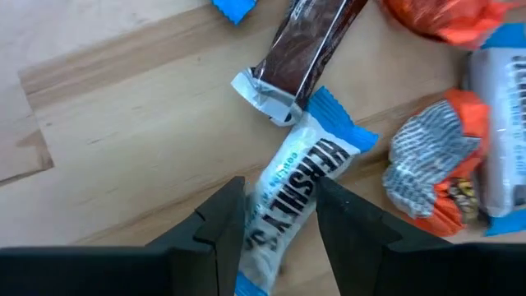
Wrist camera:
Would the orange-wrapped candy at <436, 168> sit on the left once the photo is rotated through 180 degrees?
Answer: Yes
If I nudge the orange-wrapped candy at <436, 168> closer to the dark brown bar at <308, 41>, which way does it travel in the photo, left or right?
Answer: Left
